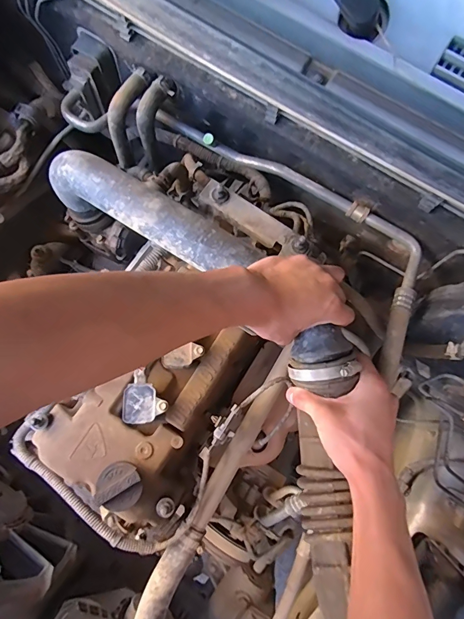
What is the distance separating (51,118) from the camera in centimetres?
61.9

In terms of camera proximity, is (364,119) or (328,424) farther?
(328,424)

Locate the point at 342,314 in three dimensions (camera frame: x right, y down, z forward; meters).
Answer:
(0.120, 0.005, 0.410)

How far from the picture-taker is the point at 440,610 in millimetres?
362

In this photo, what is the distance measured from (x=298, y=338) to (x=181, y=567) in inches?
13.23

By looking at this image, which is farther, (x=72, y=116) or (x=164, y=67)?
(x=72, y=116)

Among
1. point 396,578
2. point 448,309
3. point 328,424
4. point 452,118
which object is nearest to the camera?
point 396,578

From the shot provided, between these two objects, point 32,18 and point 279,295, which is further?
point 32,18

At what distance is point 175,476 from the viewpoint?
496 millimetres

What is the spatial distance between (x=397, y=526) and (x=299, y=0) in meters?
0.477

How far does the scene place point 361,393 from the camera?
401mm

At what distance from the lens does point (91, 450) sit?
0.462 meters

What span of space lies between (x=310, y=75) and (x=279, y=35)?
0.162 ft

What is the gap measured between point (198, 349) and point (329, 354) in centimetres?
16.5

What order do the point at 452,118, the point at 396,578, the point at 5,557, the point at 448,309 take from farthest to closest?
the point at 5,557 > the point at 448,309 > the point at 452,118 > the point at 396,578

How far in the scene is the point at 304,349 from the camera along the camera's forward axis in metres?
0.421

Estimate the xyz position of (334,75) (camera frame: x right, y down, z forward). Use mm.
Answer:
(93, -212, 340)

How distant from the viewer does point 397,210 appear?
0.485 meters

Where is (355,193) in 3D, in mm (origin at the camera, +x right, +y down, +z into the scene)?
(175, -165, 533)

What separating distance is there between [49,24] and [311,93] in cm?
46.0

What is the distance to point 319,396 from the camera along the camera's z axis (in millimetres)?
415

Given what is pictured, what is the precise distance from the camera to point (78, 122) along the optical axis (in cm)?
56.6

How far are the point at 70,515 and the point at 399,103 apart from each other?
85.8 centimetres
